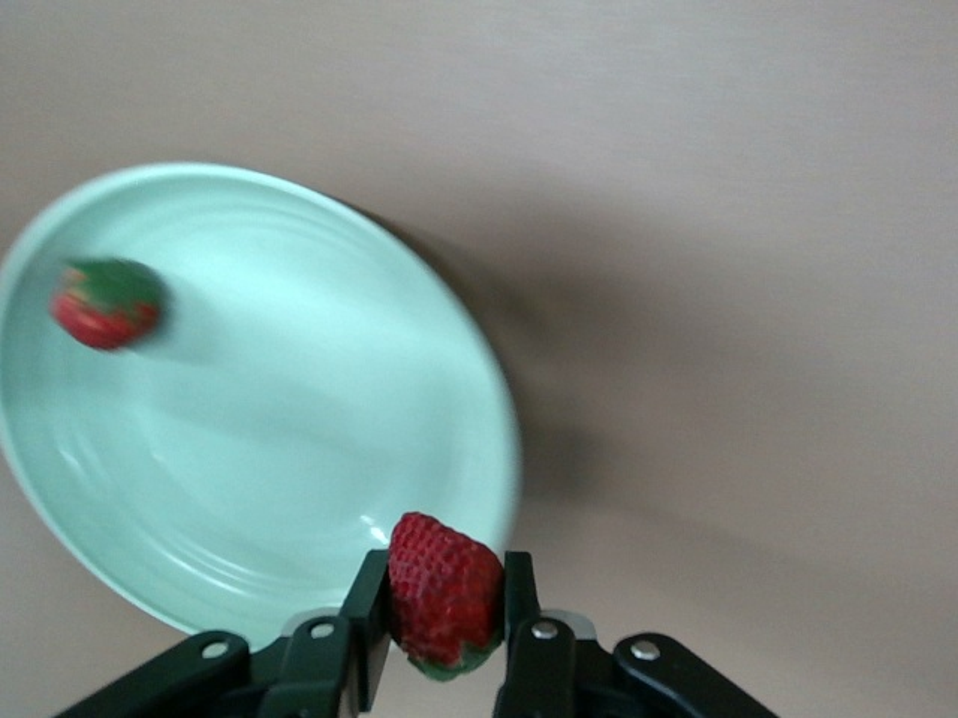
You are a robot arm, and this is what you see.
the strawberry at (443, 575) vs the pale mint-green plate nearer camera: The strawberry
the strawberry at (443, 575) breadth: 26 mm
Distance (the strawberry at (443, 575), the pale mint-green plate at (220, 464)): 151 mm
